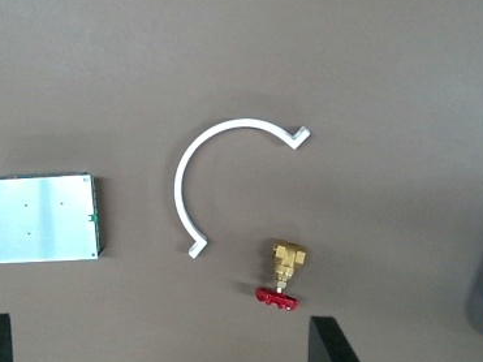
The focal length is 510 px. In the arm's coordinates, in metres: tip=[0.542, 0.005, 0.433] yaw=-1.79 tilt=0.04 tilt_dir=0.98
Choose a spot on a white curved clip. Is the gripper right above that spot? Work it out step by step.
White curved clip: at (181, 181)
Where the gripper would land: (197, 177)
Offset right in the picture ≈ -0.019 m
Offset up in the picture ≈ -0.003 m
Picture right, in the arm's axes = (cos(yaw), sin(yaw)) = (cos(-1.79), sin(-1.79)) = (-0.217, -0.976)
Picture up, in the arm's axes = (-sin(yaw), cos(yaw)) = (0.976, -0.217)
Move = offset right × picture right + offset up × picture up = -0.019 × (-0.217, -0.976) + (-0.003) × (0.976, -0.217) = (0.001, 0.019) m
New position = tip + move = (0.542, 0.005) + (0.001, 0.019) = (0.543, 0.024) m
Length of the move = √(0.001² + 0.019²) = 0.019 m
Lined up (within 0.02 m)? 0.019 < 0.02, so yes
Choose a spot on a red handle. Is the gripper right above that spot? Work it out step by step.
Red handle: at (276, 298)
Where the gripper would land: (197, 177)
Offset right in the picture ≈ 0.088 m
Offset up in the picture ≈ -0.136 m
Picture right, in the arm's axes = (cos(yaw), sin(yaw)) = (cos(-1.79), sin(-1.79)) = (-0.217, -0.976)
Picture up, in the arm's axes = (-sin(yaw), cos(yaw)) = (0.976, -0.217)
Move = offset right × picture right + offset up × picture up = 0.088 × (-0.217, -0.976) + (-0.136) × (0.976, -0.217) = (-0.152, -0.056) m
New position = tip + move = (0.542, 0.005) + (-0.152, -0.056) = (0.390, -0.051) m
Length of the move = √((-0.152)² + (-0.056)²) = 0.162 m
Lined up (within 0.02 m)? 0.162 ≥ 0.02, so no
